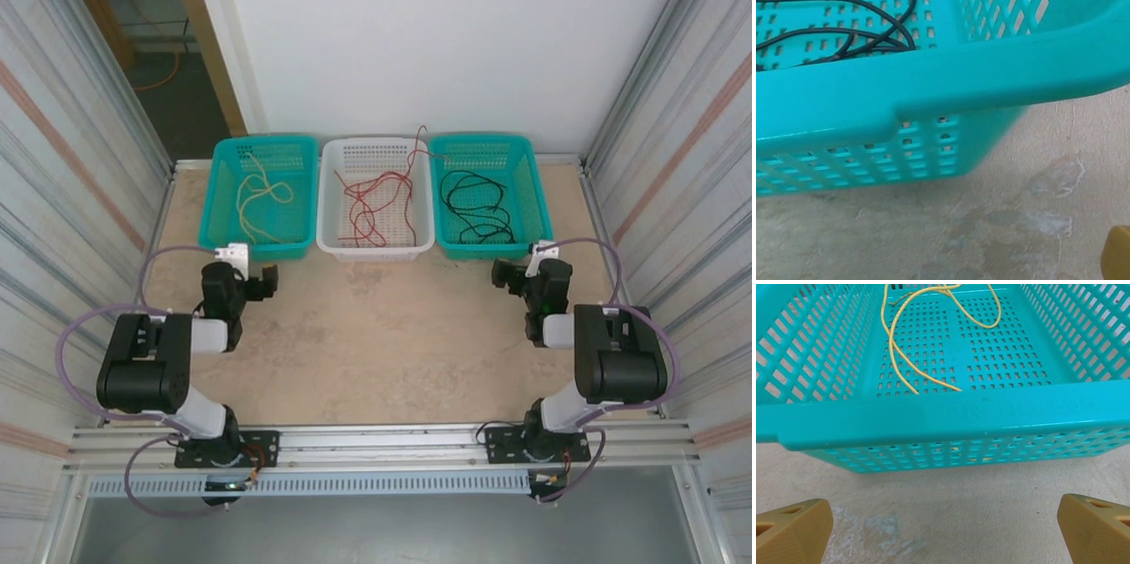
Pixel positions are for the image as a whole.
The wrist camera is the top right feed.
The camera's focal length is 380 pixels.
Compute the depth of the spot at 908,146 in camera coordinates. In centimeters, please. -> Looks like 11.3 cm.
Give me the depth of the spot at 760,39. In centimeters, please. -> About 21.6 cm.
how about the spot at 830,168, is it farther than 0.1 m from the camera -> yes
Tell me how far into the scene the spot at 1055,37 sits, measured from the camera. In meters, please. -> Somewhere near 0.065 m.
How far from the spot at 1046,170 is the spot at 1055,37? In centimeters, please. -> I'd say 11.2 cm.
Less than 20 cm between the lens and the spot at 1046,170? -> yes
